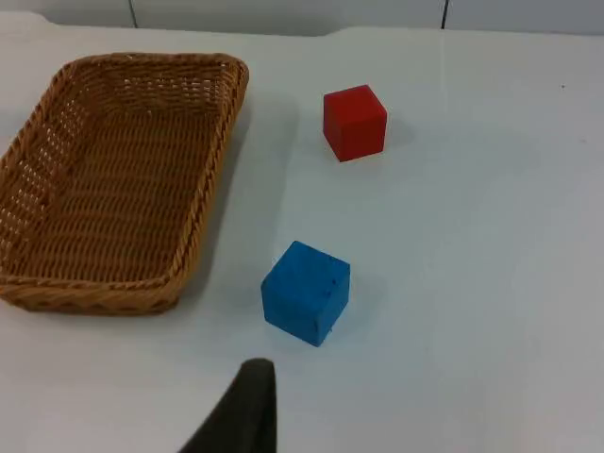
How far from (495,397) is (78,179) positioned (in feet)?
1.34

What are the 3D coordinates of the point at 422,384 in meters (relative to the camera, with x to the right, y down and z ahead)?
(0.088, 0.103, 0.419)

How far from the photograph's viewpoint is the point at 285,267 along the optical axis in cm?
42.9

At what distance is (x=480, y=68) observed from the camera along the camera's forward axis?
671mm

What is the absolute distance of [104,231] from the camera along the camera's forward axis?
1.645 feet

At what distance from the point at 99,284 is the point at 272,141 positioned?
260 mm

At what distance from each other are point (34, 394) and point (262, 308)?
0.18 meters

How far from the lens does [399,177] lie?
1.829ft

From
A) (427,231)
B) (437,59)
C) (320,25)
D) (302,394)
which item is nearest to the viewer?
(302,394)

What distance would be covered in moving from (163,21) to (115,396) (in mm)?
530

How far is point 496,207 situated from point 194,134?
30.2cm

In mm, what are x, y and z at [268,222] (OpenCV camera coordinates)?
(-30, -19, 523)

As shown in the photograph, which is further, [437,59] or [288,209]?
[437,59]

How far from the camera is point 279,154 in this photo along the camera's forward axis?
58.2 cm

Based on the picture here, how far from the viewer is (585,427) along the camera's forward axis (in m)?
0.40

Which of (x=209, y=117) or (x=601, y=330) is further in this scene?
(x=209, y=117)

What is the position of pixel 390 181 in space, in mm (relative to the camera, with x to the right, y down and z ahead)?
(86, -59, 554)

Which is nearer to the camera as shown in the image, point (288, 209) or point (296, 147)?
point (288, 209)

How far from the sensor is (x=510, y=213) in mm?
524

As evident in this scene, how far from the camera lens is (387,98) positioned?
25.09 inches

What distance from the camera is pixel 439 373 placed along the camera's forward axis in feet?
1.39

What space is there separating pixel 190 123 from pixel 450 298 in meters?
0.32

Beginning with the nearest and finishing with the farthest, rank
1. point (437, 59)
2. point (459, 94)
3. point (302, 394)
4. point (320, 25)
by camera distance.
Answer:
point (302, 394) < point (459, 94) < point (437, 59) < point (320, 25)
